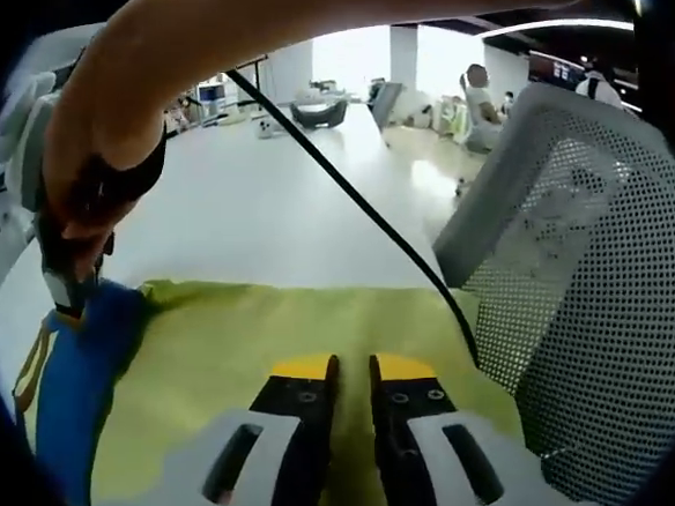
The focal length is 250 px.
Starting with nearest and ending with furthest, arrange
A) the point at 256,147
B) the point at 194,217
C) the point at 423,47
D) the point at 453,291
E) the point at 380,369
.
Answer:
the point at 380,369, the point at 453,291, the point at 194,217, the point at 256,147, the point at 423,47

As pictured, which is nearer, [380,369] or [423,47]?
[380,369]

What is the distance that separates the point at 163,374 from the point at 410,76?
5.798 m

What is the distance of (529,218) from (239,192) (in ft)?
1.050

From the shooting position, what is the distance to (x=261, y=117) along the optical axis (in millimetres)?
1077

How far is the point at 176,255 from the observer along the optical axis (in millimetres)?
199

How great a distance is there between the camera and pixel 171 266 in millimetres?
187

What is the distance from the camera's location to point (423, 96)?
417.1 centimetres

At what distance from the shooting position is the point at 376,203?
0.256 m

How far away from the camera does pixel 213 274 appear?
17.8 cm

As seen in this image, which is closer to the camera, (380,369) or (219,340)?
(380,369)

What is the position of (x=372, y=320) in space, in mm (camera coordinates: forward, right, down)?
(141, 21, 40)

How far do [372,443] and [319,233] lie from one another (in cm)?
16.8

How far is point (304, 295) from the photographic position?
159 mm

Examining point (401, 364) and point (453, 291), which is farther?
point (453, 291)

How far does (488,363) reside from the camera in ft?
0.405

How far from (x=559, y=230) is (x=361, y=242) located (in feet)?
0.504

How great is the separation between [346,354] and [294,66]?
557.6cm

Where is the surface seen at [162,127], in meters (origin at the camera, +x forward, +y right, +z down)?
(0.092, -0.094, -0.065)

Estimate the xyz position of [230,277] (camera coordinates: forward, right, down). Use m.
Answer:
(0.174, -0.082, 0.019)

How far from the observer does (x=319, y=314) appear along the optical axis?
146mm

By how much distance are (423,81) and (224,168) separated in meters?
5.442

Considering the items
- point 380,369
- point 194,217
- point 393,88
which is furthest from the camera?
point 393,88
